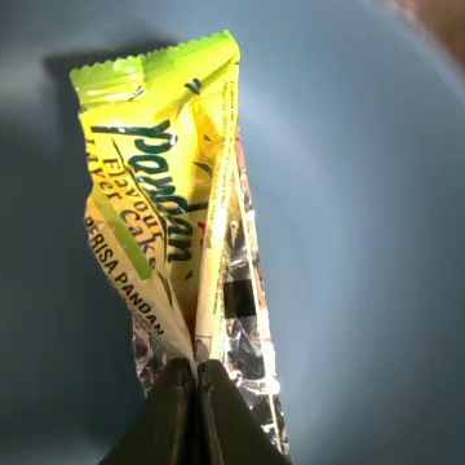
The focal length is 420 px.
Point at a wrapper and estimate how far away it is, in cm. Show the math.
Position in the image: (168, 215)
Edge pixels: (98, 262), (256, 243)
Size in the image = √((256 − 98)² + (262 − 243)²) = 159 px
Actual size ≈ 4.0 cm
Depth = focal length × actual size / size in the image = 420 × 4.0 / 159 = 10.6 cm
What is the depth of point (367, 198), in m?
0.14
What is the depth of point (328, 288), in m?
0.14
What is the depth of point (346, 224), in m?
0.14
